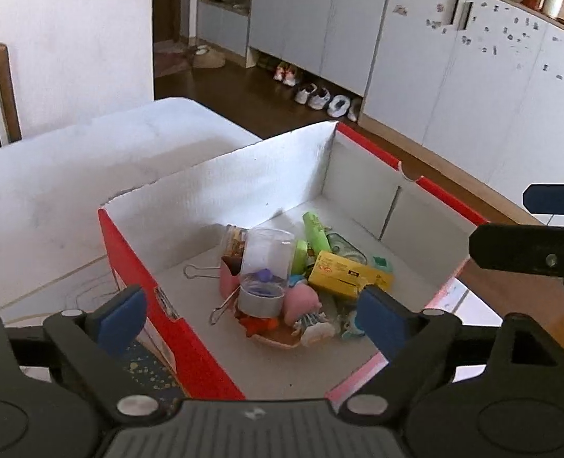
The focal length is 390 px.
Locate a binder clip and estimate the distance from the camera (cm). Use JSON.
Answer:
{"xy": [200, 271], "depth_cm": 38.0}

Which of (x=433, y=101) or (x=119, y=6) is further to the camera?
(x=433, y=101)

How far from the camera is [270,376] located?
311 mm

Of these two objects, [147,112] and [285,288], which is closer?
[285,288]

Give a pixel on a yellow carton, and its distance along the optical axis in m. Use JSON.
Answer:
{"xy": [349, 278], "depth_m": 0.333}

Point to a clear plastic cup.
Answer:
[265, 254]

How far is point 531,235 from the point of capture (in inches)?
5.00

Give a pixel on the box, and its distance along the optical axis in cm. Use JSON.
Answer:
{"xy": [174, 319], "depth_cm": 23.1}

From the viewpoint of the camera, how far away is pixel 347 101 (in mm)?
2177

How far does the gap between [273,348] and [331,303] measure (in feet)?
0.22

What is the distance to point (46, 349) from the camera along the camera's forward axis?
8.3cm

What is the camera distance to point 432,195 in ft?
1.19

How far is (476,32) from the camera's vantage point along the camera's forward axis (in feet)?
4.75

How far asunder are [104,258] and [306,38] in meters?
2.13

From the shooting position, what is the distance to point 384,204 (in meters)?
0.42

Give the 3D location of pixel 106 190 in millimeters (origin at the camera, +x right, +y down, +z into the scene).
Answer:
(-217, -46, 449)

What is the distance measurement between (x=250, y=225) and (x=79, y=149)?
0.28 metres

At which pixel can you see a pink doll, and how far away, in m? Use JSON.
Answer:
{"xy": [304, 304], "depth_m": 0.323}

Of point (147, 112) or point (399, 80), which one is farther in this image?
point (399, 80)

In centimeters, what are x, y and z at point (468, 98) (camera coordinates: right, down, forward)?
(89.9, -60.0, 164.1)

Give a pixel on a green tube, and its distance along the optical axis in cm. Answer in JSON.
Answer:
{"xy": [318, 231], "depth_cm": 40.4}

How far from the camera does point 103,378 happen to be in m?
0.07

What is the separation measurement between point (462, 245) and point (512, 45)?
1.54m
